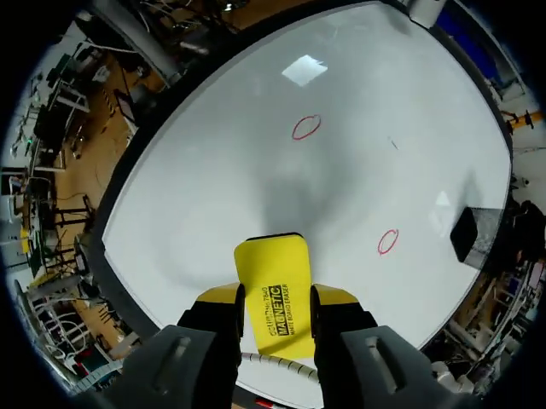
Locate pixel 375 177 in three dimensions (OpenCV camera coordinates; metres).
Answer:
(0.111, -0.035, 0.179)

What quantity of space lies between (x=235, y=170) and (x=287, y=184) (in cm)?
5.9

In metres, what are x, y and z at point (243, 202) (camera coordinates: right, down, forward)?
(-0.036, -0.007, 0.191)

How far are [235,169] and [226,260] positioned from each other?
10.4cm

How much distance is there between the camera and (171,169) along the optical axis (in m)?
0.196

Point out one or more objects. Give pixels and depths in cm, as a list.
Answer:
- eraser [275,294]: 9.8 cm

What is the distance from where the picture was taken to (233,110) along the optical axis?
18.7cm

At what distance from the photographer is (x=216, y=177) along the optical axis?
0.630 ft

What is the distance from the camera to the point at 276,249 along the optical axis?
10.4 centimetres

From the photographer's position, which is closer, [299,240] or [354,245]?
[299,240]

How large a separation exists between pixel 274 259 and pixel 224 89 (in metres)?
0.212

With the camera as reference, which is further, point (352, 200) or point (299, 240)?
point (352, 200)

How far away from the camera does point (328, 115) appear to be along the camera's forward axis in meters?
0.180

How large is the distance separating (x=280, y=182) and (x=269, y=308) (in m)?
0.125

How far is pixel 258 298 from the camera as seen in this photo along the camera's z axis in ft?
0.322

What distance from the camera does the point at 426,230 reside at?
0.176 meters

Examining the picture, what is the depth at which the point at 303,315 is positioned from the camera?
99mm
